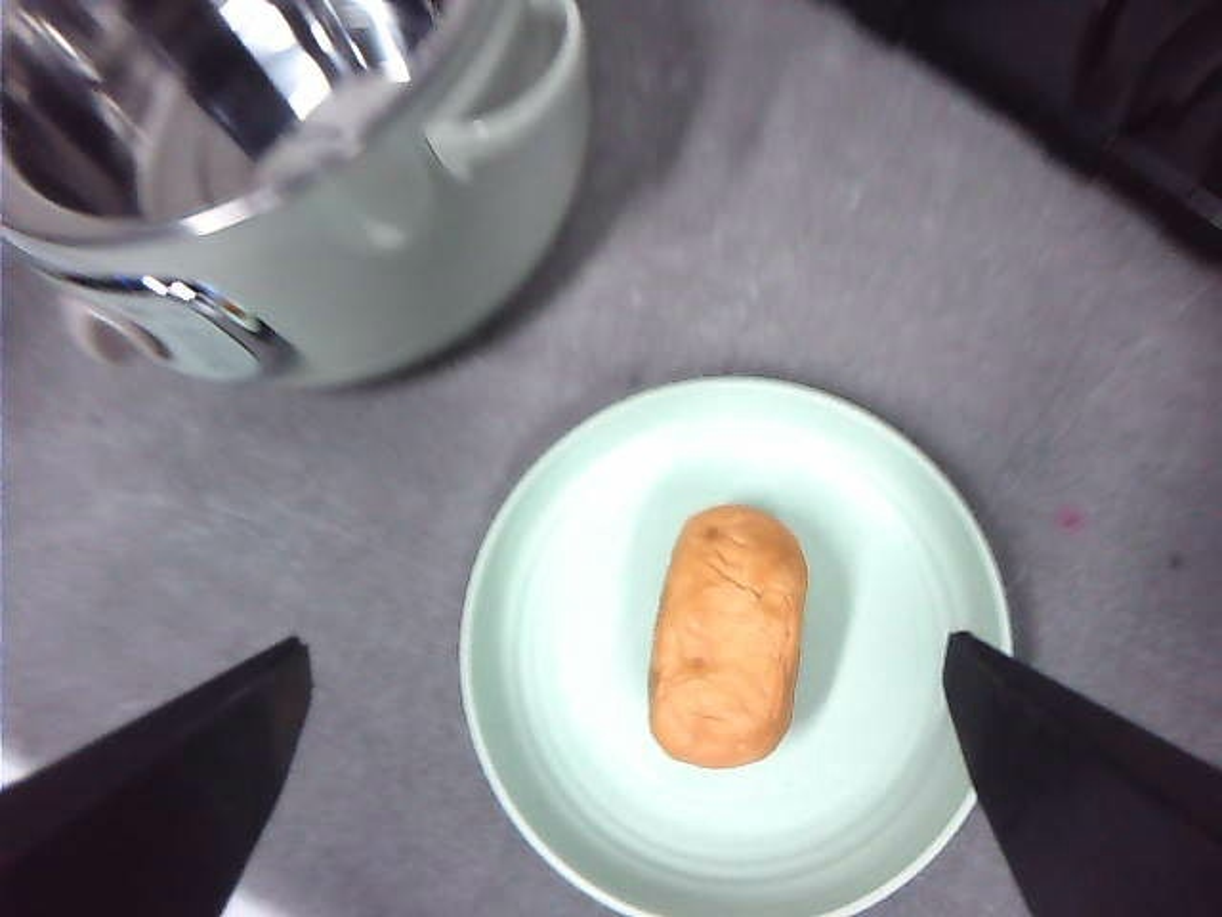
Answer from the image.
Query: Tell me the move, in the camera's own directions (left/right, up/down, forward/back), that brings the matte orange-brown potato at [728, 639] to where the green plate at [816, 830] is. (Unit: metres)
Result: 0.033 meters to the right; 0.071 meters down; 0.019 meters forward
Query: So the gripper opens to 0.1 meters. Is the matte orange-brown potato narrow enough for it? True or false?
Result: True
